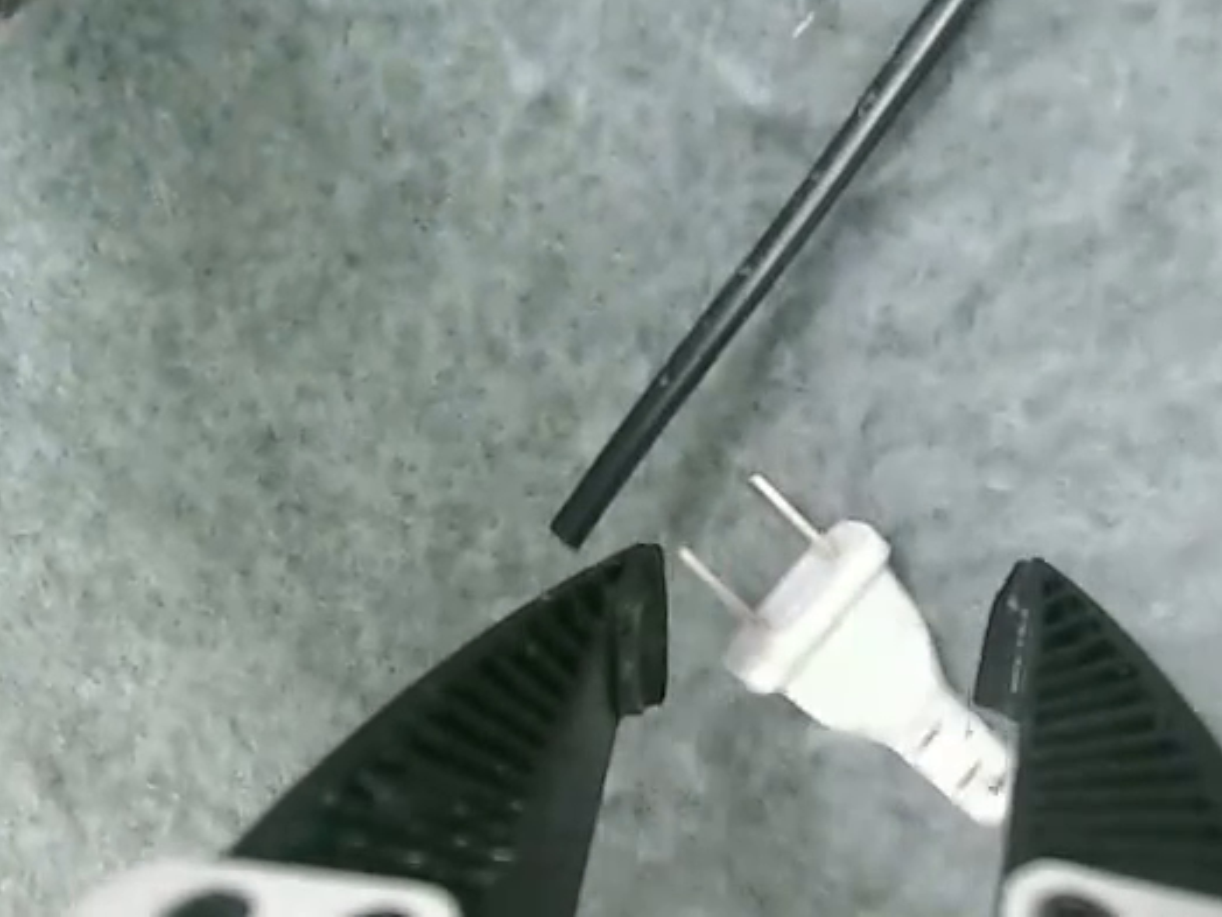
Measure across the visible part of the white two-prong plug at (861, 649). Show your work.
True size ~ 2.2 cm
Edges: (819, 723), (901, 581)
Size in pixels = sqrt((901 - 819)**2 + (723 - 581)**2) = 164 px
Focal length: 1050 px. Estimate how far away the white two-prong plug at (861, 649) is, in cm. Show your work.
Depth = focal length * true size / size in pixels = 1050 * 2.2 / 164 = 14.1 cm
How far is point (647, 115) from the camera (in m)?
0.141
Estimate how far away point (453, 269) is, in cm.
15.4
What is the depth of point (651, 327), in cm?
14.9
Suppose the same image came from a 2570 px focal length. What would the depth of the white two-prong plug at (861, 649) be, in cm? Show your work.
Depth = focal length * true size / size in pixels = 2570 * 2.2 / 164 = 34.5 cm
